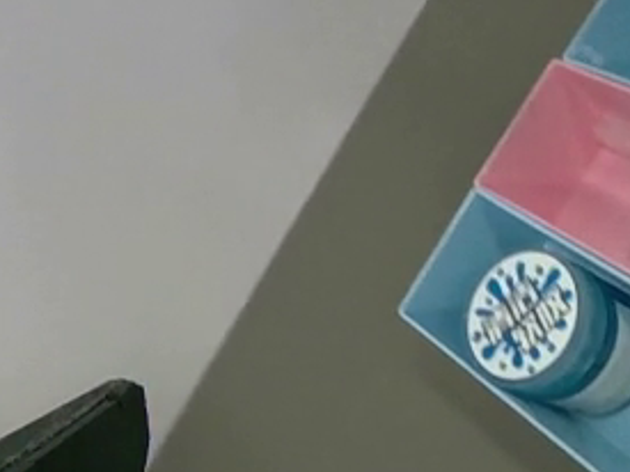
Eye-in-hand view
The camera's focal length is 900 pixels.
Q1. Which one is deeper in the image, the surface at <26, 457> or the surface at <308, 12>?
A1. the surface at <308, 12>

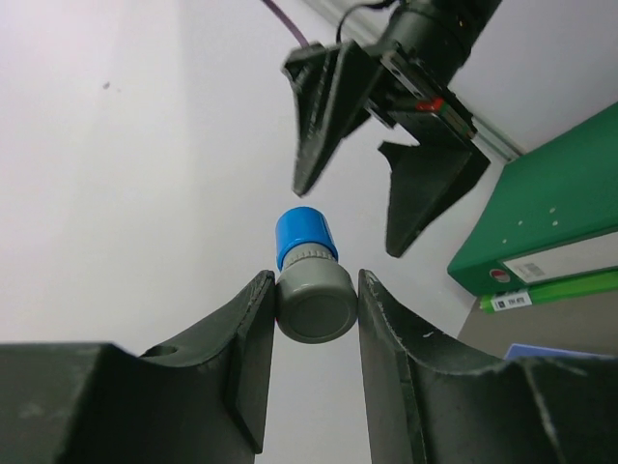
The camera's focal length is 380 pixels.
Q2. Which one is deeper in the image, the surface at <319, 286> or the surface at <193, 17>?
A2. the surface at <193, 17>

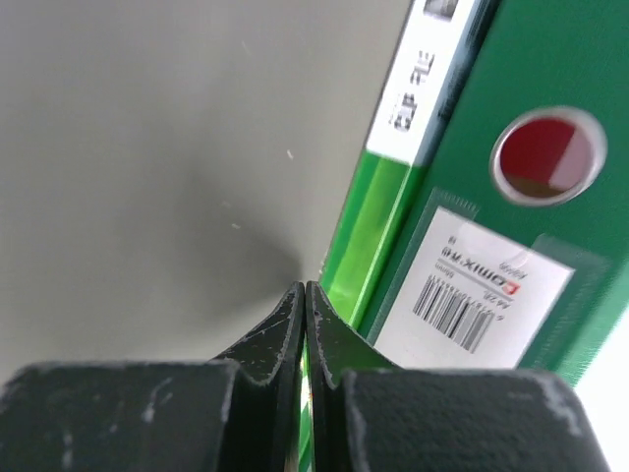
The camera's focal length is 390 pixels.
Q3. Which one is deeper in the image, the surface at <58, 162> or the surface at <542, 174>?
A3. the surface at <542, 174>

